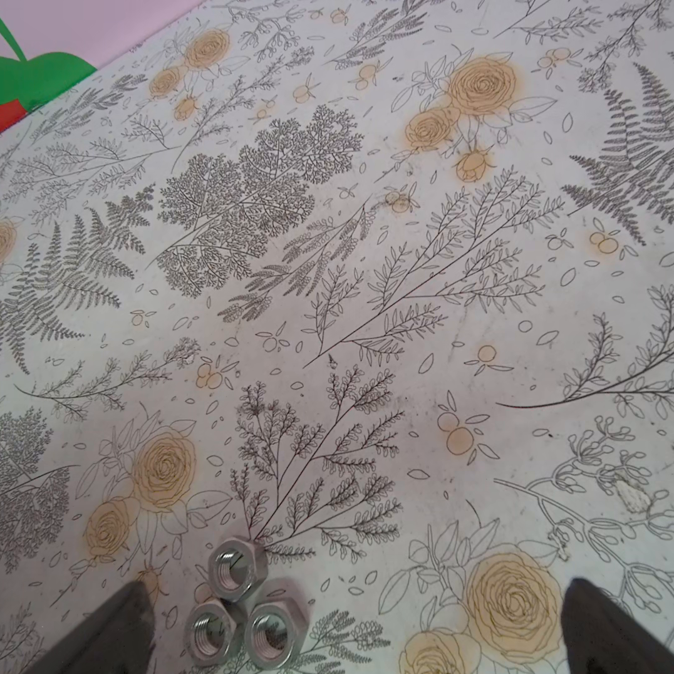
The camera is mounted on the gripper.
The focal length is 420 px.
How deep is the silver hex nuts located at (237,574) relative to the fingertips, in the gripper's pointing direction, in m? ~0.075 metres
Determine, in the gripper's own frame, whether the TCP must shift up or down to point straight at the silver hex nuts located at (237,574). down
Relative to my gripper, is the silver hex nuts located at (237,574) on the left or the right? left
